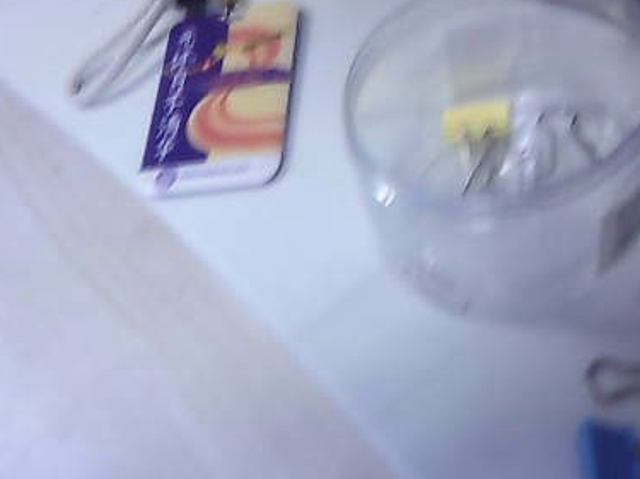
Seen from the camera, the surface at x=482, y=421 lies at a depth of 26 centimeters.
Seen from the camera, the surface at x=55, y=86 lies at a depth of 42 centimeters.
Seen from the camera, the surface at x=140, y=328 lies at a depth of 39 centimeters.
